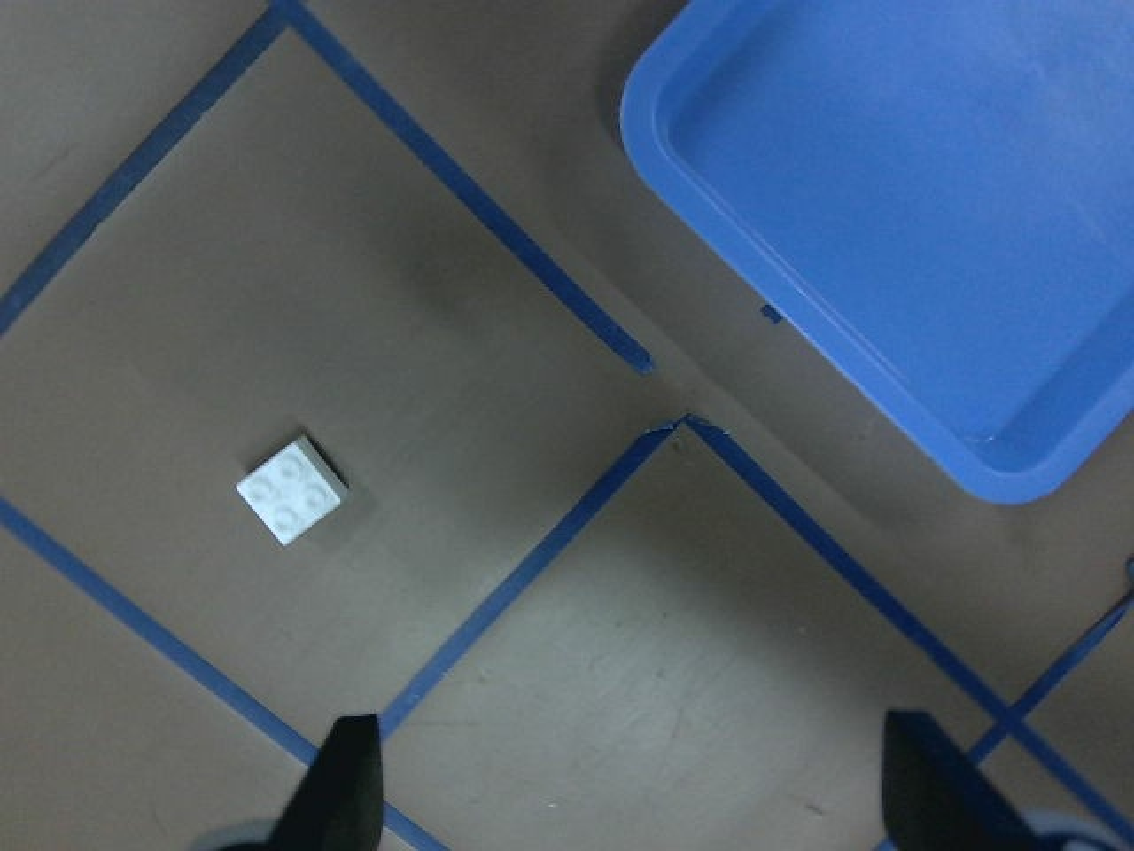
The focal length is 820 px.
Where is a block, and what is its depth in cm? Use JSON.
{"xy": [293, 488], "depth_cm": 35.7}
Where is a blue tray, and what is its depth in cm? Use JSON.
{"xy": [908, 167], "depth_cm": 36.7}
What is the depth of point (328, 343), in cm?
35.7
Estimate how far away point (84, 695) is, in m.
0.37
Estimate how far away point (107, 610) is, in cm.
36.3
